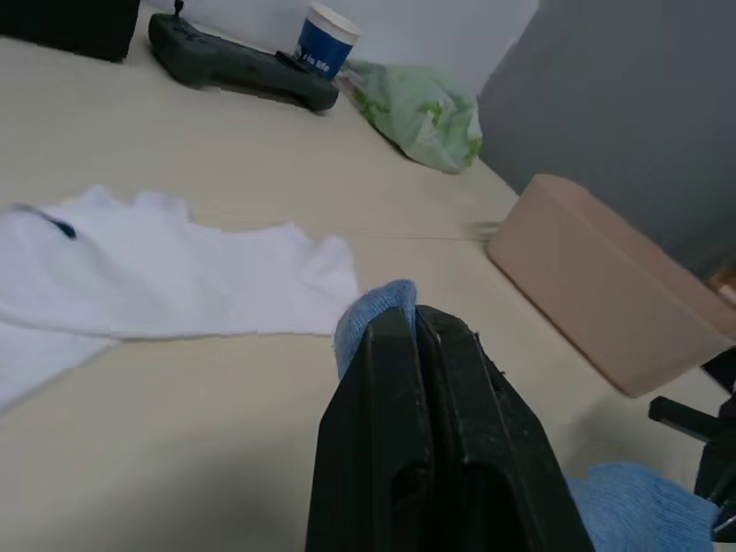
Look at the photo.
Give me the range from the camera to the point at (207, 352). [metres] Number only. 0.227
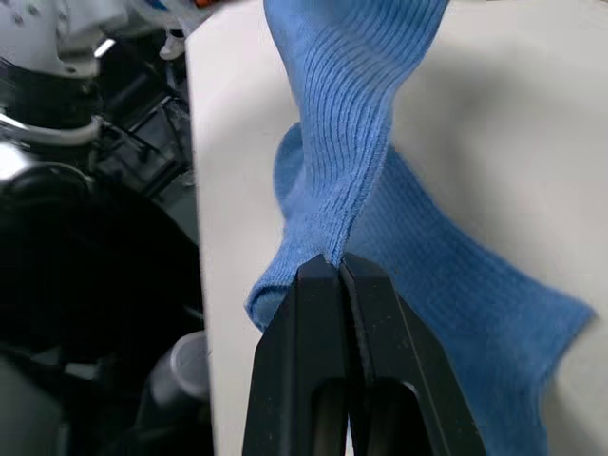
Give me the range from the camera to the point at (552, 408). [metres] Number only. 0.122
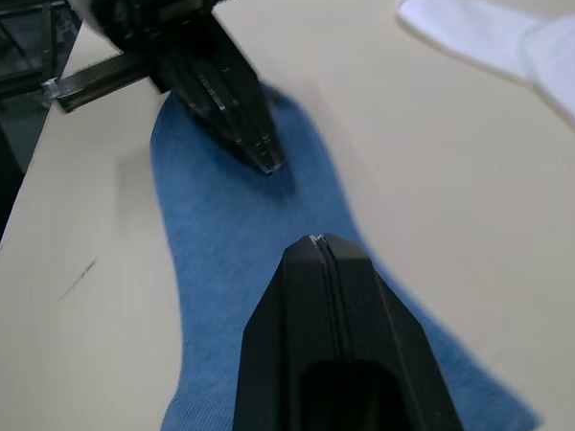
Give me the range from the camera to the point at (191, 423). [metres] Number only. 0.113
